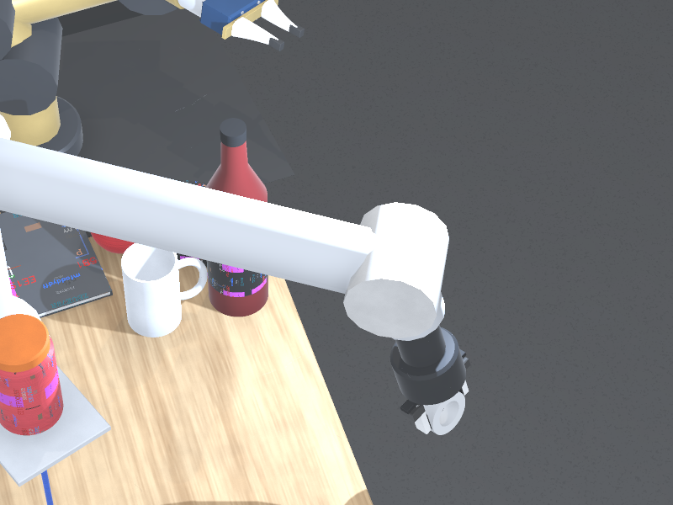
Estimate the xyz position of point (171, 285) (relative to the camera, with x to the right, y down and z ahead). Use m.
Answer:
(-0.199, 0.040, 2.105)

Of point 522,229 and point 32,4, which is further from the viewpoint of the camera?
point 522,229

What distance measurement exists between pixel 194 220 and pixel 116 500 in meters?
0.428

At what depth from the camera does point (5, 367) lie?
1.634 meters

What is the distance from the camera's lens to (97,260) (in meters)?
2.227

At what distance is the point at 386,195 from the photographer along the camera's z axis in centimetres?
347.0

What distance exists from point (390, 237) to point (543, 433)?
1.432 meters

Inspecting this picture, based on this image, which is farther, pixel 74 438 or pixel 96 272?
pixel 96 272

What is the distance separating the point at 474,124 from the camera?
3.603 metres

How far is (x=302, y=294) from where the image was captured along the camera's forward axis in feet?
10.839

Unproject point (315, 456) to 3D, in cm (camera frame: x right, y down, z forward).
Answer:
(-2.4, 24.0, 205.5)

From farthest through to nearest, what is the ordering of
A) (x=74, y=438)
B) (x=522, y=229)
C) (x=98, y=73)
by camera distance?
(x=522, y=229) > (x=98, y=73) > (x=74, y=438)

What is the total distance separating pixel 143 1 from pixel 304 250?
69.0cm

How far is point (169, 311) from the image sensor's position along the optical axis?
2137 millimetres

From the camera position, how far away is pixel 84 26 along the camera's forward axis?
2.789 metres

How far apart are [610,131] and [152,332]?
1683mm

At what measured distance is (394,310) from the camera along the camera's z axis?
5.764 ft
